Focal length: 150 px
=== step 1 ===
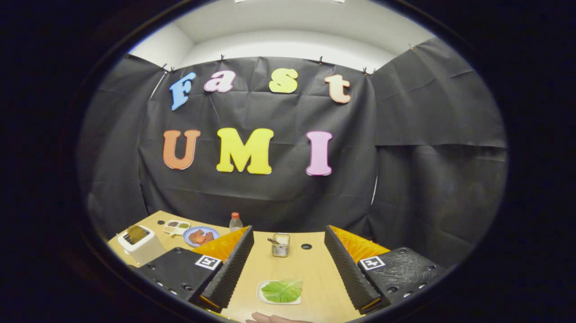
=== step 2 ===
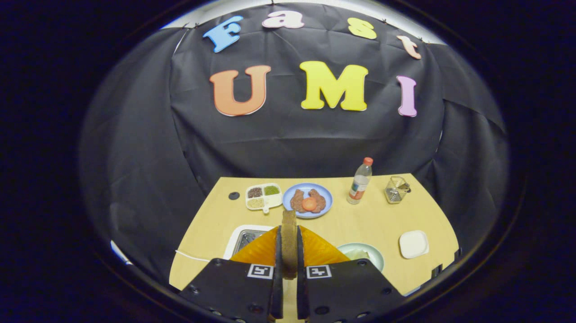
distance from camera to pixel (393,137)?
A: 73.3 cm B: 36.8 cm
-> A
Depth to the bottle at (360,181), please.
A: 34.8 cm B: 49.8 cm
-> B
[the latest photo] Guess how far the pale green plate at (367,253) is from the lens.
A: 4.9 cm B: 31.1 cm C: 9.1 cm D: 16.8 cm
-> B
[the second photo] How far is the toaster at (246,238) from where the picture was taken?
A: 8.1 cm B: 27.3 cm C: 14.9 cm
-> B
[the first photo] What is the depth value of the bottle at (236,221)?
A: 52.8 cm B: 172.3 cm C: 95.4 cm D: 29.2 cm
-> A
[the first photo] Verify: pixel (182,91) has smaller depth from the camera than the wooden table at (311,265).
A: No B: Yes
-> A
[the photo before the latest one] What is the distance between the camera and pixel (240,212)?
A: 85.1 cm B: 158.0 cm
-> A
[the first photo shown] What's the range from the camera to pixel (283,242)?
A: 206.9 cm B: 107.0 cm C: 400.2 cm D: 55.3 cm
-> D
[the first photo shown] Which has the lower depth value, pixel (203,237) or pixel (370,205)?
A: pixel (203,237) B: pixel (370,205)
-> A
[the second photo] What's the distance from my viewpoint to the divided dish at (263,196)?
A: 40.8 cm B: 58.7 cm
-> B
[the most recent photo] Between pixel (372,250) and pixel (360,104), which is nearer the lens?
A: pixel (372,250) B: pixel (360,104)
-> A
